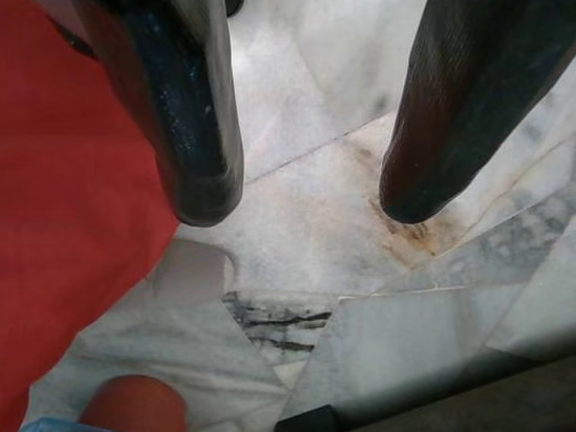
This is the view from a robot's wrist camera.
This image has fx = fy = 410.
Input: I'd like the distance from the camera to the surface at (489, 379).
A: 57.3 inches B: 32.4 inches
Output: B
Input: I'd like the distance from the camera to the surface at (447, 129).
A: 3.6 inches B: 5.1 inches C: 1.8 inches D: 2.6 inches
Output: D
Input: I'd like the distance from the camera to the surface at (186, 207).
A: 1.9 inches B: 3.5 inches
Output: B
Input: I'd like the distance from the camera to the surface at (557, 277).
A: 44.7 inches B: 28.4 inches C: 70.2 inches D: 18.1 inches
Output: B
Input: I'd like the distance from the camera to the surface at (488, 319).
A: 29.8 inches B: 16.7 inches C: 53.2 inches
Output: A
Input: I'd like the distance from the camera to the surface at (157, 322).
A: 54.3 inches B: 29.8 inches C: 98.9 inches
Output: B
Input: Tell me how far into the scene the surface at (57, 290) sits, measured from the camera.
A: 21.6 inches B: 13.6 inches
Output: B
